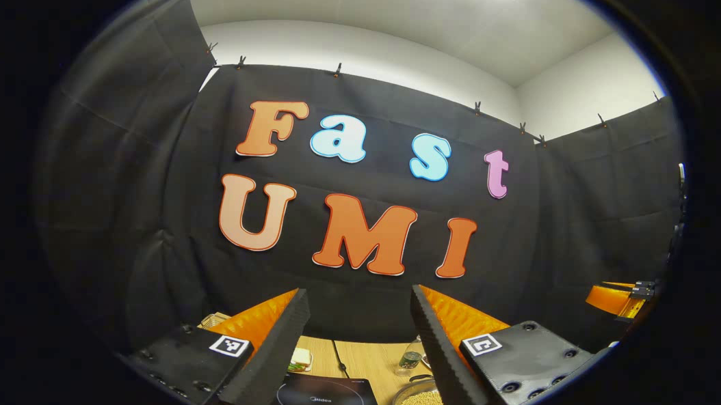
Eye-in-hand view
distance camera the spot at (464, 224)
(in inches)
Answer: About 33.7 inches
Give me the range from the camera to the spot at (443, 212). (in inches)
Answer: About 33.9 inches
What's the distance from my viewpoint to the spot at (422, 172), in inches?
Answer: About 35.0 inches
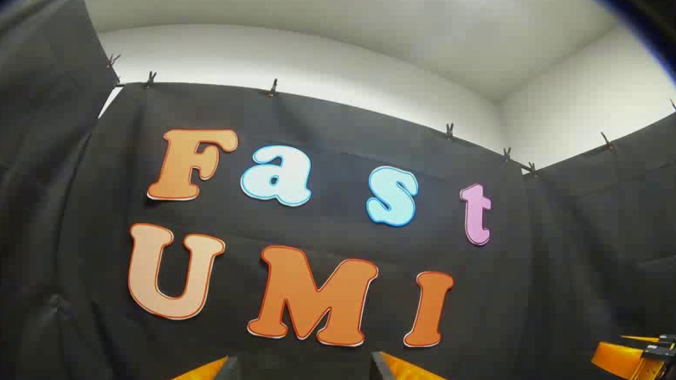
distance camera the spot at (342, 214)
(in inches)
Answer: About 34.9 inches
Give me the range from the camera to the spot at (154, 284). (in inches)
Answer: About 24.7 inches
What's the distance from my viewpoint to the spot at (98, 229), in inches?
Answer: About 25.3 inches
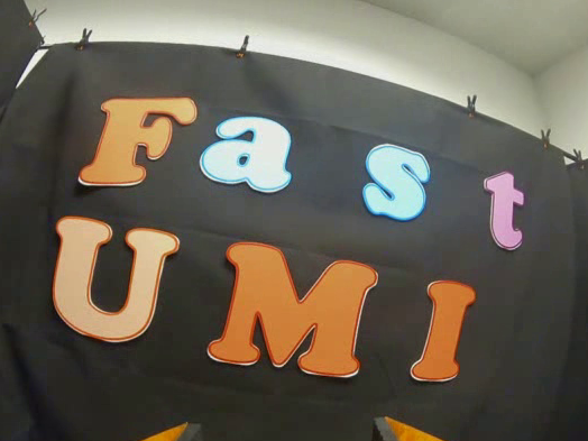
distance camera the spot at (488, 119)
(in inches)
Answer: About 46.8 inches
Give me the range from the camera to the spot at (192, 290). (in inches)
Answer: About 29.8 inches
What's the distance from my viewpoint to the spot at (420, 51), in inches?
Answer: About 86.4 inches
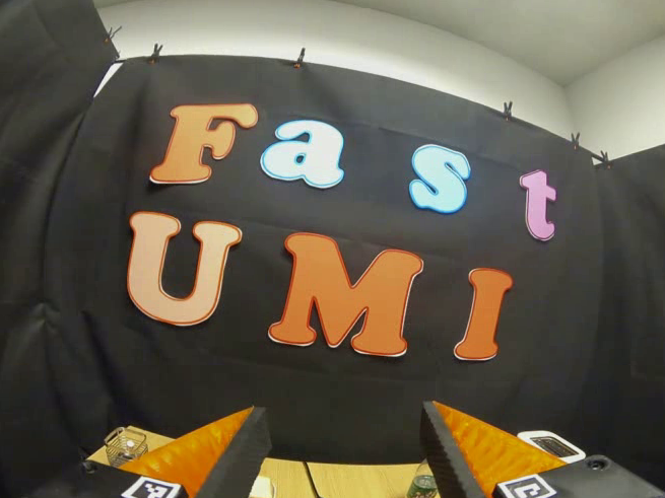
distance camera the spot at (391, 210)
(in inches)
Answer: About 34.1 inches
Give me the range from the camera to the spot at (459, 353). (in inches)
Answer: About 30.8 inches
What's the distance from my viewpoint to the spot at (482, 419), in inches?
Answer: About 30.3 inches
